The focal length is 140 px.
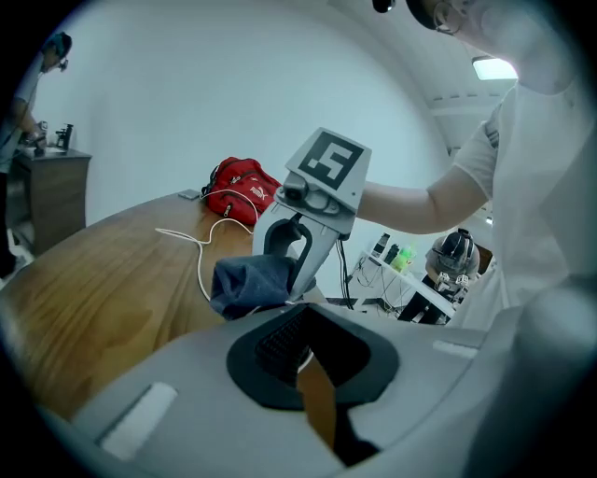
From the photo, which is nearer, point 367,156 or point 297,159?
point 367,156

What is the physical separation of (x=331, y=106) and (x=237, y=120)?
0.61 metres

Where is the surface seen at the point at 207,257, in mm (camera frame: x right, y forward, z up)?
(-220, 290, -47)

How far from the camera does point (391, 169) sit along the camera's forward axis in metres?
1.11

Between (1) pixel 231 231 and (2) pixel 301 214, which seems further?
(1) pixel 231 231

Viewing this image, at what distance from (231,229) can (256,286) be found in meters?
0.45

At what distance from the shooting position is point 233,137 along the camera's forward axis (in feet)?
2.11

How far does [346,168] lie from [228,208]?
537 millimetres

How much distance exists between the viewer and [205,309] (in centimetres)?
18.0

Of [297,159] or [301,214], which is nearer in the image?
[297,159]

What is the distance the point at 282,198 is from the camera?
172 mm

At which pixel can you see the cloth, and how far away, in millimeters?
[249,284], 104 millimeters

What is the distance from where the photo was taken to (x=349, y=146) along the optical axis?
0.424ft

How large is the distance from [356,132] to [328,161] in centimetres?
107.8

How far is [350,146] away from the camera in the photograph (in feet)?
0.42

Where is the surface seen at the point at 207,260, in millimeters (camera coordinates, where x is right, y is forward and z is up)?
(-213, 281, -52)

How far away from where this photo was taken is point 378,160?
102.3 cm

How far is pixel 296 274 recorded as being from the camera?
0.15 metres
